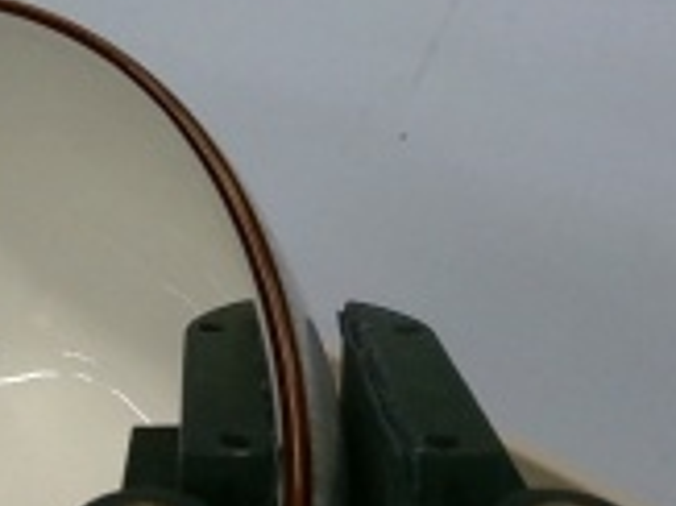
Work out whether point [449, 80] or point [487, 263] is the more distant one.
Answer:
point [449, 80]
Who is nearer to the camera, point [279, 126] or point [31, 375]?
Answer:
point [31, 375]
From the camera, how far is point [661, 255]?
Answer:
231 millimetres
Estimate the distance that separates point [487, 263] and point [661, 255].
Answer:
41 millimetres
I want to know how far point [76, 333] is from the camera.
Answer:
122 millimetres
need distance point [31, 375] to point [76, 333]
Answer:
12 millimetres
